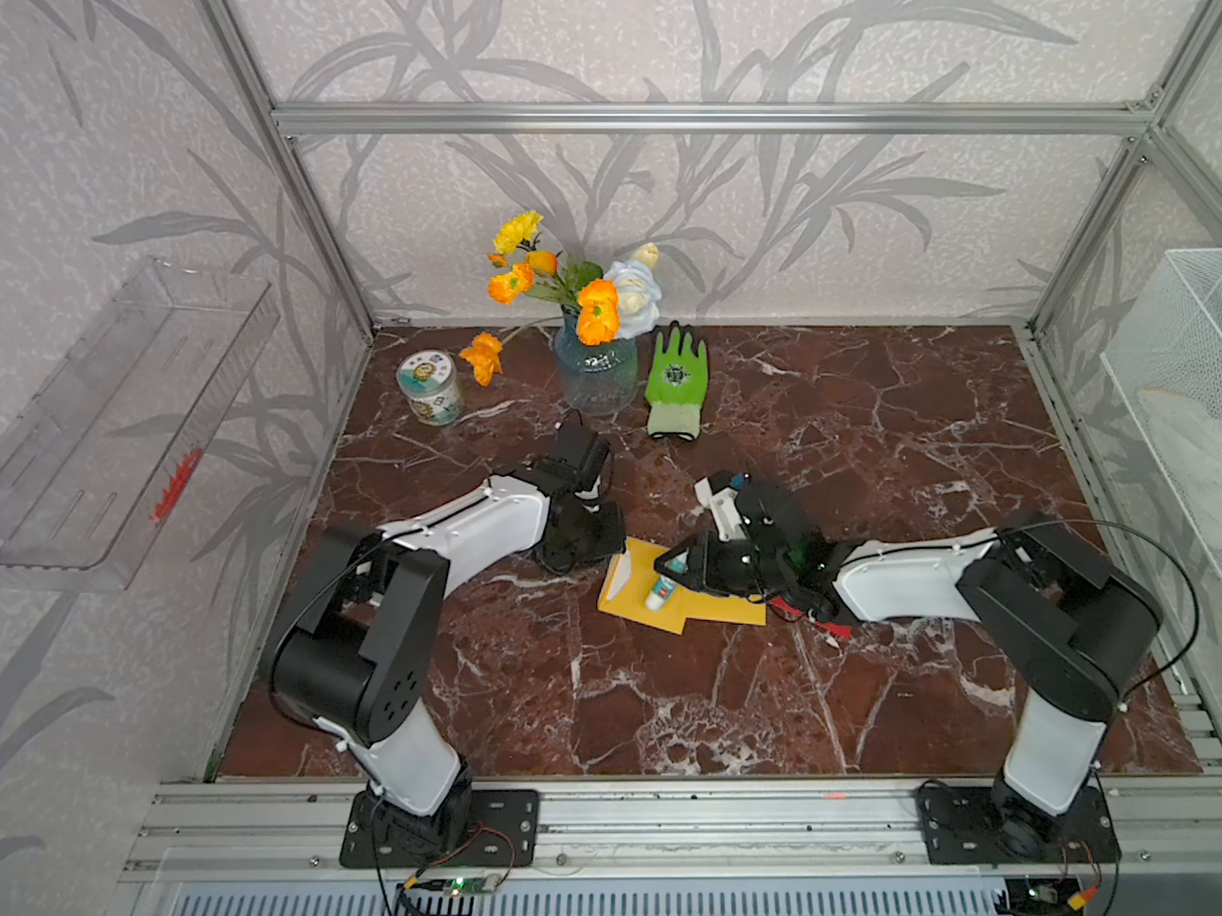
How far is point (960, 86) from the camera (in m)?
0.956
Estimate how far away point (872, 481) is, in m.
1.035
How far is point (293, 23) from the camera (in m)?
0.877
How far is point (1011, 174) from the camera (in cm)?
106.4
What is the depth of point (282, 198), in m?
1.025
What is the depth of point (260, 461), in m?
0.975
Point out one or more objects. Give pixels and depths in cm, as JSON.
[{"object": "blue glass vase", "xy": [581, 364], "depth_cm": 102.9}, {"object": "aluminium front rail", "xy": [180, 830], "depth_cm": 76.6}, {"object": "orange yellow artificial flowers", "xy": [621, 301], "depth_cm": 79.7}, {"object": "green work glove", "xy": [676, 387], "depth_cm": 113.5}, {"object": "white cloth in basket", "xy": [1220, 481], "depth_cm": 77.6}, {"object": "small printed tin can", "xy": [432, 387], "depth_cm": 105.0}]
